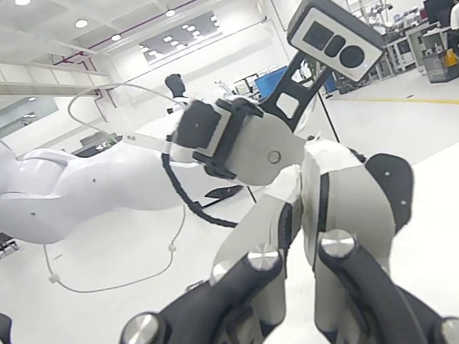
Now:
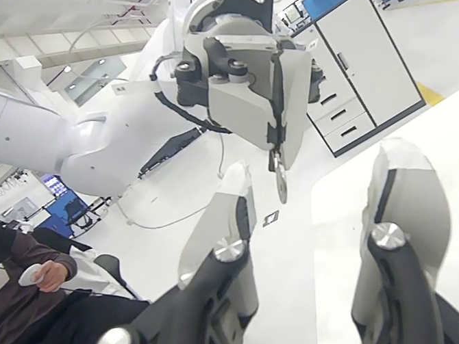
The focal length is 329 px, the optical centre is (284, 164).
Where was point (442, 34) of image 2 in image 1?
[372, 128]
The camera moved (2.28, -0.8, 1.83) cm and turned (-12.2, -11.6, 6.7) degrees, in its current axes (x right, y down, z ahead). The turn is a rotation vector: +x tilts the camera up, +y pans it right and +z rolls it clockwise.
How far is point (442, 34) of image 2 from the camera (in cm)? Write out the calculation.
Match in image 1: (372, 128)
Lens distortion: small
Corrected for the turn = (372, 128) rotated by (12.2, 11.6, -6.7) degrees = (446, 32)
Disparity in x = 446 - 442 = 4 px, too small to triangulate
Depth: about 310.1 cm
